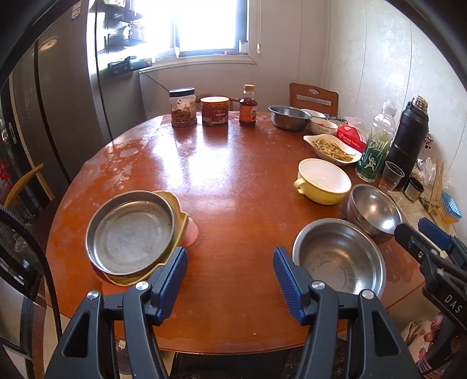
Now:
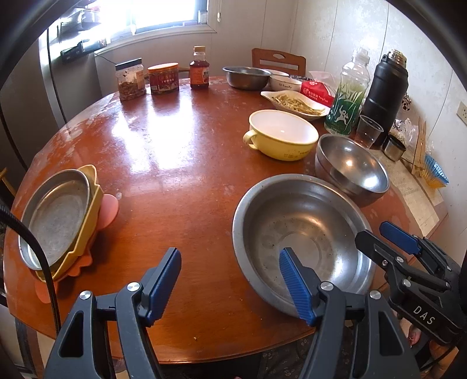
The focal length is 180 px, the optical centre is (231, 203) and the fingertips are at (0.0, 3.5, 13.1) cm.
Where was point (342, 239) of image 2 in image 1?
[362, 268]
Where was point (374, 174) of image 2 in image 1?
[391, 217]
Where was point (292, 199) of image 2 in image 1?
[328, 237]
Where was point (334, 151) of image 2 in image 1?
[362, 199]
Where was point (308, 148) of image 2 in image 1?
[342, 195]
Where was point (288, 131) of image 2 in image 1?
[328, 179]
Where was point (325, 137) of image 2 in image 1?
[356, 187]
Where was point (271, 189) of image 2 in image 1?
[316, 229]
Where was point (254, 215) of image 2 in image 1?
[303, 248]
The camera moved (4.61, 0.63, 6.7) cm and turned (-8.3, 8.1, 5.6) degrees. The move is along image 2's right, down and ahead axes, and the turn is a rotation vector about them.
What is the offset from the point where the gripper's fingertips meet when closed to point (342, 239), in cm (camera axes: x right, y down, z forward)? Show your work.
In image 1: (362, 268)
Lens distortion: too large to triangulate
Depth ≈ 17.2 cm
Right of the camera ≈ 12.5 cm
Down from the camera ≈ 4.1 cm
From the fingertips = (right, down, depth) − fingertips = (12.5, 4.1, 17.2) − (0.0, 3.5, 13.1) = (12.5, 0.6, 4.1) cm
Between the fingers? no
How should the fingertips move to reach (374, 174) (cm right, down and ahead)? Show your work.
In image 1: (391, 217)
Lens distortion: too large to triangulate
Depth ≈ 20.2 cm
Right of the camera ≈ 21.2 cm
Down from the camera ≈ -4.3 cm
From the fingertips = (right, down, depth) − fingertips = (21.2, -4.3, 20.2) − (0.0, 3.5, 13.1) = (21.2, -7.8, 7.1) cm
Between the fingers? no
